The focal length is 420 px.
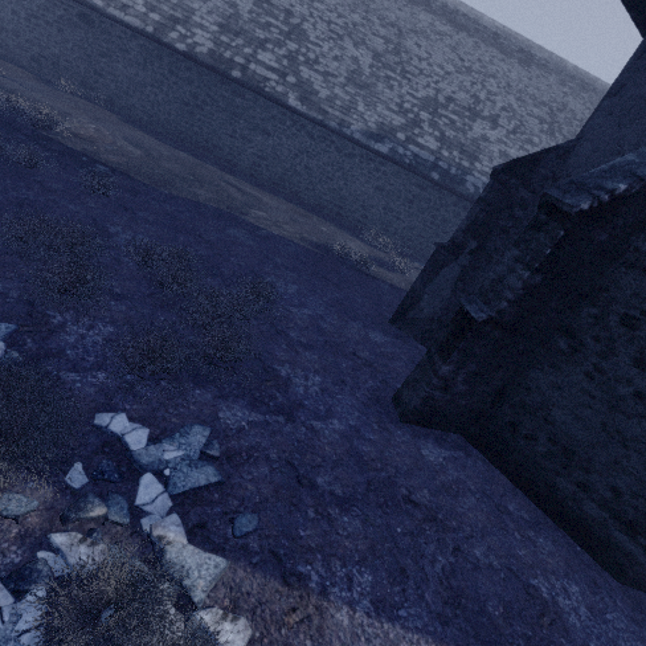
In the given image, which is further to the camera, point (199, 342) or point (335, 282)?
point (335, 282)

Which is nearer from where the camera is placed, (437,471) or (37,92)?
(437,471)

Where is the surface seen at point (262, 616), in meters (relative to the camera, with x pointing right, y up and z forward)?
(-0.55, -2.68, 3.75)

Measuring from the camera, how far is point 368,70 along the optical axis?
16.8 metres

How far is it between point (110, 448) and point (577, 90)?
23211 mm

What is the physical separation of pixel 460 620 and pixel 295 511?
2.15m

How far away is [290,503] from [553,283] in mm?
4726

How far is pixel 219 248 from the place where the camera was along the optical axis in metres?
9.96

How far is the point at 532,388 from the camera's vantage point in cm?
683

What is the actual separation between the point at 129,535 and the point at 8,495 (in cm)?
109

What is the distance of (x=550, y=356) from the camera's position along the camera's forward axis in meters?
6.64

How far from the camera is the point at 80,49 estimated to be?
50.5 feet

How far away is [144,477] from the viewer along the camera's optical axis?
14.2 feet

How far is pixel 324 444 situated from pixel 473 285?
5.40 meters

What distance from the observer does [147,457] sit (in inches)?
177

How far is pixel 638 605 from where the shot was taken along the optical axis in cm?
596

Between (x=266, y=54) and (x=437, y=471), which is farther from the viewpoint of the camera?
(x=266, y=54)

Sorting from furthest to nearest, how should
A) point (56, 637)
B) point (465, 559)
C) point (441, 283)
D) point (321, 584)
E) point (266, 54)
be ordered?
point (266, 54) > point (441, 283) > point (465, 559) > point (321, 584) > point (56, 637)

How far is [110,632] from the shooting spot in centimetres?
289

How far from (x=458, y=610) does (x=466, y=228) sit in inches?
282

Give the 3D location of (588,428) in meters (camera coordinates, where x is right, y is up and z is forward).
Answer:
(3.99, -1.59, 6.34)

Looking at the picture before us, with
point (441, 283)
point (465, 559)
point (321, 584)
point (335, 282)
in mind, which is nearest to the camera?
point (321, 584)

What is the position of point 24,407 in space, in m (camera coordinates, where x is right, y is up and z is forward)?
(-3.04, -0.86, 4.25)
